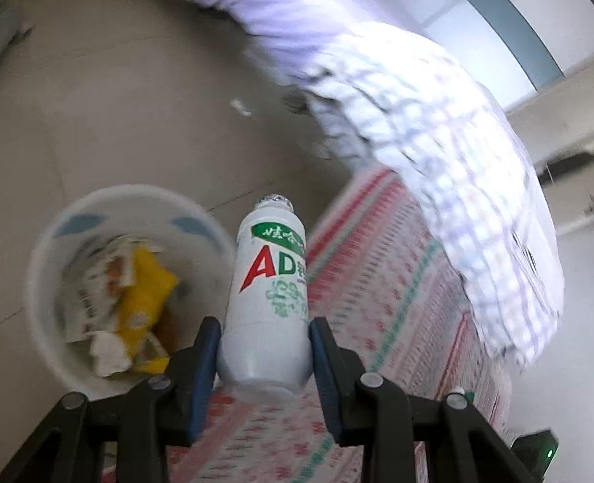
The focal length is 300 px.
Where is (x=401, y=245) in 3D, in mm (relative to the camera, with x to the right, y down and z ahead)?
(149, 4, 403)

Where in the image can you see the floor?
(13, 152)

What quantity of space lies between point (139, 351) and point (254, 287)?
0.683ft

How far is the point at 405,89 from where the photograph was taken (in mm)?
369

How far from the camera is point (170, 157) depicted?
1.891 ft

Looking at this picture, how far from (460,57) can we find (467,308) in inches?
82.82

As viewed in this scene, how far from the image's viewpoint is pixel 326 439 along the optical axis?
0.789 ft

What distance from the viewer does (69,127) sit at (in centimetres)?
44.9

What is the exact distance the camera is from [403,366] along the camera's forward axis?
33.8cm

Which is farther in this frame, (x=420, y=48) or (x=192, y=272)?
(x=420, y=48)

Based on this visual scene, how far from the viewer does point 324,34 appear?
46.9 centimetres

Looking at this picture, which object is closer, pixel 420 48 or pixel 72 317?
pixel 72 317

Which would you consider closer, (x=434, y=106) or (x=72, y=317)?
(x=72, y=317)

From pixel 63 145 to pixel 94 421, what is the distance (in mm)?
613

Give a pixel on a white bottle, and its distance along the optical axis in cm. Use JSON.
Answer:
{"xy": [269, 300], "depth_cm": 10.5}

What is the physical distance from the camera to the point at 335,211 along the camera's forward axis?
35.2 cm

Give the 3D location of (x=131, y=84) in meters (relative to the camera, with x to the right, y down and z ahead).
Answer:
(-0.395, -0.395, 0.566)

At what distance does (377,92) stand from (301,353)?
0.407m

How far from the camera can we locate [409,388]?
0.334 m
